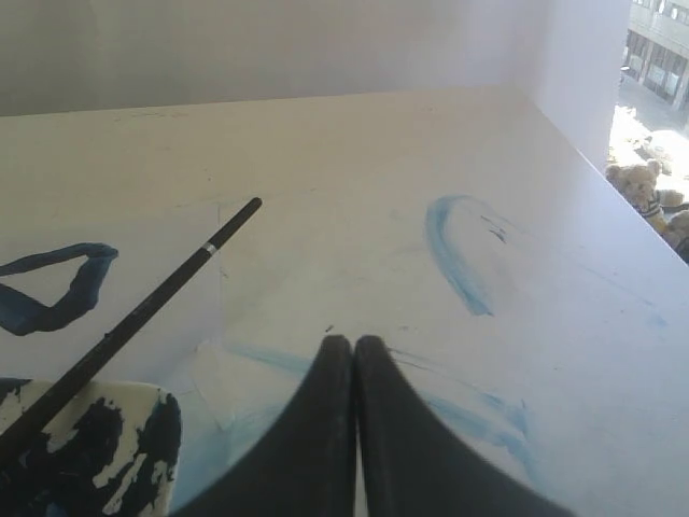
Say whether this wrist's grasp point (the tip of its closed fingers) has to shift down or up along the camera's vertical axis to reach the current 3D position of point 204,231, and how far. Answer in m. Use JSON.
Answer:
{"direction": "up", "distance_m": 0.038}

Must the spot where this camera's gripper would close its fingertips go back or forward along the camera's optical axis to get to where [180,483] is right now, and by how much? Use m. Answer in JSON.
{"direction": "forward", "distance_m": 0.146}

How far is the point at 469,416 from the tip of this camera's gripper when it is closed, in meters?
0.20

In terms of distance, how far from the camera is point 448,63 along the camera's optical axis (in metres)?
0.74

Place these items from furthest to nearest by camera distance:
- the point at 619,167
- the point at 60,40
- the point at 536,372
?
the point at 619,167, the point at 60,40, the point at 536,372

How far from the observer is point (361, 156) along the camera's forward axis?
550 mm

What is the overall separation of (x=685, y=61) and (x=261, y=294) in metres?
2.01

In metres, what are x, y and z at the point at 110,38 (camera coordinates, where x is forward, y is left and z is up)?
(0.717, 0.312, 0.264)

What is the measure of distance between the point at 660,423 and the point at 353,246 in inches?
9.11

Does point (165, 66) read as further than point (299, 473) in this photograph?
Yes

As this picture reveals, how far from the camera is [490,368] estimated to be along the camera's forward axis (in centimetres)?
31.7

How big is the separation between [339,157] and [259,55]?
276 mm

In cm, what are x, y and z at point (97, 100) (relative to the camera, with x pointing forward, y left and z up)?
(76.6, 35.2, 19.3)

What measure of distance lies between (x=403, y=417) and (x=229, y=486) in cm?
2.9

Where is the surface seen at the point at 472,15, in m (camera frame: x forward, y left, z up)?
(0.709, -0.171, 0.292)

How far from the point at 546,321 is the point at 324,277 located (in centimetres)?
15.5

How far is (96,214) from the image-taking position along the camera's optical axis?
1.572ft

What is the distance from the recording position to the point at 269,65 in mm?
745

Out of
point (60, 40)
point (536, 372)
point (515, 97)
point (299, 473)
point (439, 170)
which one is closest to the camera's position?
point (299, 473)

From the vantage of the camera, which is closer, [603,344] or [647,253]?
[603,344]

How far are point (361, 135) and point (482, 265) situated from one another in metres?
0.25

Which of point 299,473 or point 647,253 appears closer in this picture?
point 299,473

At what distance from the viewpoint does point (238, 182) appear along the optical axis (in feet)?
1.70

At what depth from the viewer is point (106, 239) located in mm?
446

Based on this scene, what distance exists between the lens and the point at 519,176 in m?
0.50

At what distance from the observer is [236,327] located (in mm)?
354

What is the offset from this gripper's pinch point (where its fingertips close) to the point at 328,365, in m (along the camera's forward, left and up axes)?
(-0.016, 0.004, 0.008)
